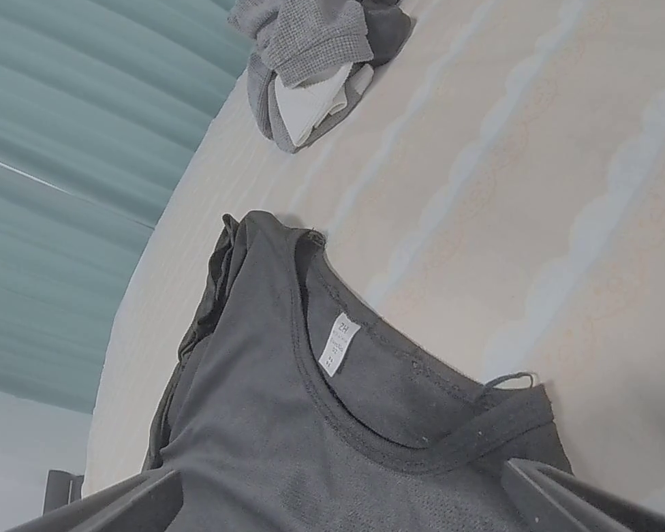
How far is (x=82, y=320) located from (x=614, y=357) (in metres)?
2.23

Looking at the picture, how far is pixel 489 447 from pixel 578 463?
0.099ft

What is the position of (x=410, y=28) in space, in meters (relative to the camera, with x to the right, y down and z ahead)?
(0.068, -0.210, 0.277)

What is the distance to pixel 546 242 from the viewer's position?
123 mm

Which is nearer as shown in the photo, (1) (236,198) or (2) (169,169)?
(1) (236,198)

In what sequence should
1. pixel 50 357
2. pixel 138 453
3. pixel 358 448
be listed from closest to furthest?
1. pixel 358 448
2. pixel 138 453
3. pixel 50 357

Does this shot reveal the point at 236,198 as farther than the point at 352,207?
Yes

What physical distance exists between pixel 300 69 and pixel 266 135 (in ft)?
0.55

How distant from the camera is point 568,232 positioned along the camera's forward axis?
0.12 metres

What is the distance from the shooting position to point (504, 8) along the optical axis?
0.19m

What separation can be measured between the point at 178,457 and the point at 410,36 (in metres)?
0.43

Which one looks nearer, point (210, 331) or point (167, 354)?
point (210, 331)

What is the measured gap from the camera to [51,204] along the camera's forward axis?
1.35 m

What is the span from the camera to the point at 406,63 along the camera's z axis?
0.26 m

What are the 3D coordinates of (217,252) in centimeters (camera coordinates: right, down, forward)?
(-11.8, -1.5, 35.3)

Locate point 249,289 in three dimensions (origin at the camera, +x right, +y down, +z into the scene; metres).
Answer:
(-0.069, 0.019, 0.288)

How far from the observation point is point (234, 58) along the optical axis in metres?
1.30

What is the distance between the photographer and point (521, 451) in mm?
97

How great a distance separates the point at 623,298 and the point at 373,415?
11.5 centimetres

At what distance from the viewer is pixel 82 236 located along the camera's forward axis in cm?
148.1

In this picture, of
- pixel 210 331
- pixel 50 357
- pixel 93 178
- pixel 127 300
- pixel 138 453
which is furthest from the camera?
pixel 50 357

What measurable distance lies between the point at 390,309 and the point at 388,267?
0.96 inches

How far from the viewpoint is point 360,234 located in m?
0.22
